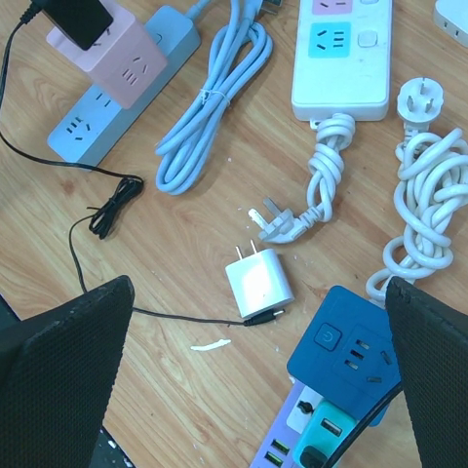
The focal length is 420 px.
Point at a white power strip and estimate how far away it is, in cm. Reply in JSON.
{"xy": [343, 34], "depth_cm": 35.0}
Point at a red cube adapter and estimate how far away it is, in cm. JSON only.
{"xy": [122, 62], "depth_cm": 33.8}
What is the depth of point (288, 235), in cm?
33.5
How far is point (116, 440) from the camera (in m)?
0.340
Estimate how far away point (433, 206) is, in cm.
30.2
